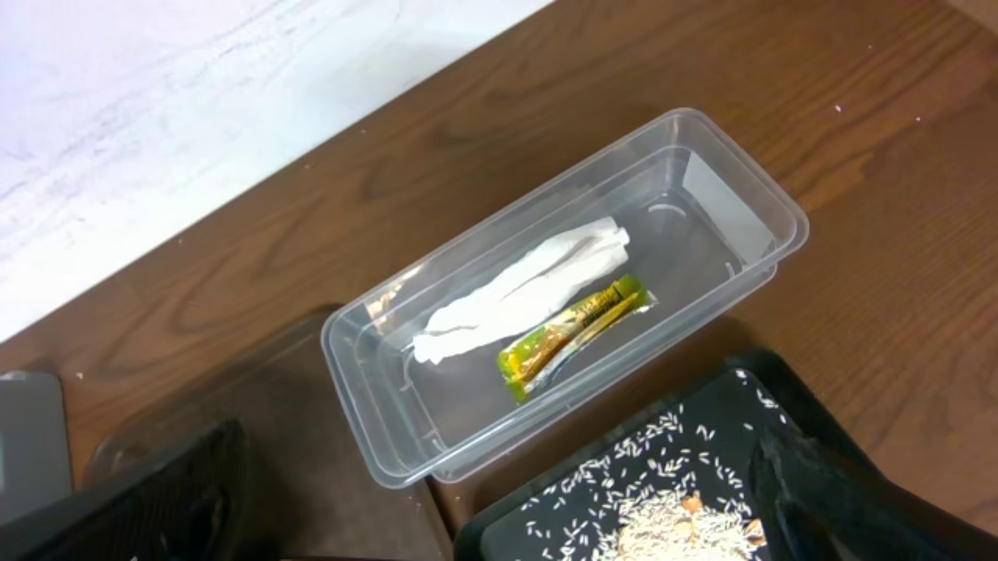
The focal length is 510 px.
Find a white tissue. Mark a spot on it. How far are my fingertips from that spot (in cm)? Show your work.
Where the fingertips would meet: at (493, 464), depth: about 9.5 cm
White tissue: at (577, 256), depth: about 41.3 cm
Forward = object depth - fingertip depth = 41.3 - 9.5 = 31.8 cm
Right of the fingertips: about 6.8 cm
Down from the fingertips: about -5.3 cm
Distance = sqrt(forward^2 + right^2 + down^2) = sqrt(31.8^2 + 6.8^2 + (-5.3)^2) = 32.9 cm
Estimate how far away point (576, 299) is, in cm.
42.2
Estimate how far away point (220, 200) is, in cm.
54.9
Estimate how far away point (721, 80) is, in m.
0.483
